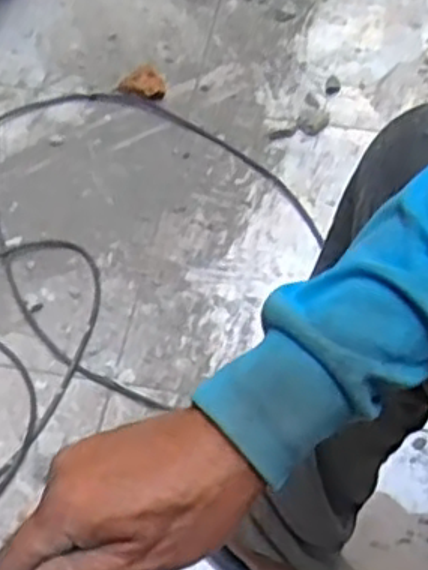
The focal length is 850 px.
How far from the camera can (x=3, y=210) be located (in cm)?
104.7

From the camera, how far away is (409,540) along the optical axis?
2.678 feet

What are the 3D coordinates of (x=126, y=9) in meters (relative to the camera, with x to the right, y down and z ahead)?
(-0.127, -0.401, 1.231)

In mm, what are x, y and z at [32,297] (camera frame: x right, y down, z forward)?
(-200, 13, 958)

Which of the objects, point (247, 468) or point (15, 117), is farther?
point (15, 117)

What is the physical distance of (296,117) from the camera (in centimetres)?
108.6

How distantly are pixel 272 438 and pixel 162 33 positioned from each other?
912 mm

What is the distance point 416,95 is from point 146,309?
480mm

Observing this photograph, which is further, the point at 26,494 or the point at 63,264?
the point at 63,264

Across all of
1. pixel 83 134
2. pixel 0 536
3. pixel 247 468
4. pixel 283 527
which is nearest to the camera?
pixel 247 468

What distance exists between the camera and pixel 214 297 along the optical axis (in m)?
0.953

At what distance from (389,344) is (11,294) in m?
0.659

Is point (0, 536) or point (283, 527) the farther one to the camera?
point (0, 536)

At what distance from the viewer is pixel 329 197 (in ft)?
3.368

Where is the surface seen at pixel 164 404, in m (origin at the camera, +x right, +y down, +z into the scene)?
(-0.050, 0.122, 0.885)

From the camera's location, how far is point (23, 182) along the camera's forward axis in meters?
1.066

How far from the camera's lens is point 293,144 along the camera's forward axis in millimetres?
1063

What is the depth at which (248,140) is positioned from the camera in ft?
3.535

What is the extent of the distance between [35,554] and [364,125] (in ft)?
2.738

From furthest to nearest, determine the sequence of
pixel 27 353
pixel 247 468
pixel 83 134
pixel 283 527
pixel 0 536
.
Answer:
1. pixel 83 134
2. pixel 27 353
3. pixel 0 536
4. pixel 283 527
5. pixel 247 468

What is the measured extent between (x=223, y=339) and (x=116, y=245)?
0.583ft

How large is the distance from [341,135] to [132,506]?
794mm

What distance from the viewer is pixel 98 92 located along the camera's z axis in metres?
1.134
